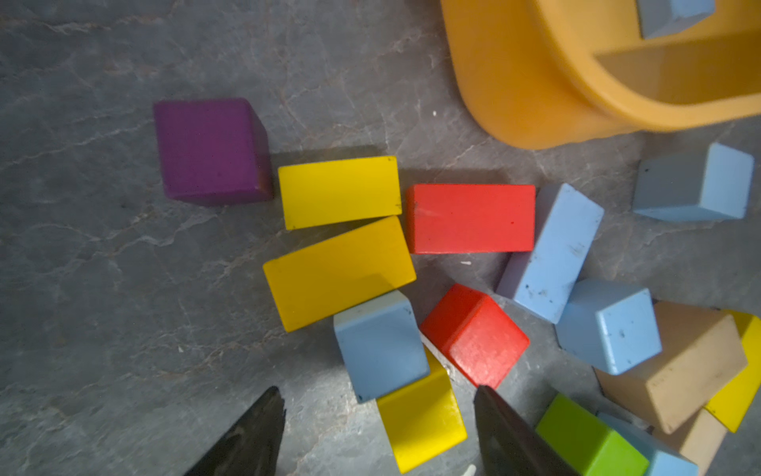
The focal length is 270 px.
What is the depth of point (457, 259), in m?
0.136
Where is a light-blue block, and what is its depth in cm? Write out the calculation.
Location: (540, 275)
Endpoints: (525, 309), (577, 190)
Apparent size = √((577 - 525)² + (309 - 190)²) = 130 px
True size ≈ 6.0 cm
Depth = focal length × true size / apparent size = 270 × 6.0 / 130 = 12.5 cm
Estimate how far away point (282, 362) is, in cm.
12.2
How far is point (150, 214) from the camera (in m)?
0.110
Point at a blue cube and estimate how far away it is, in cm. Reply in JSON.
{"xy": [691, 185], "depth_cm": 13.1}
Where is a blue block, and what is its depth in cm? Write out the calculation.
Location: (376, 328)
Endpoints: (343, 359), (419, 332)
Apparent size = √((419 - 343)² + (359 - 332)²) = 81 px
True size ≈ 3.0 cm
Depth = focal length × true size / apparent size = 270 × 3.0 / 81 = 10.0 cm
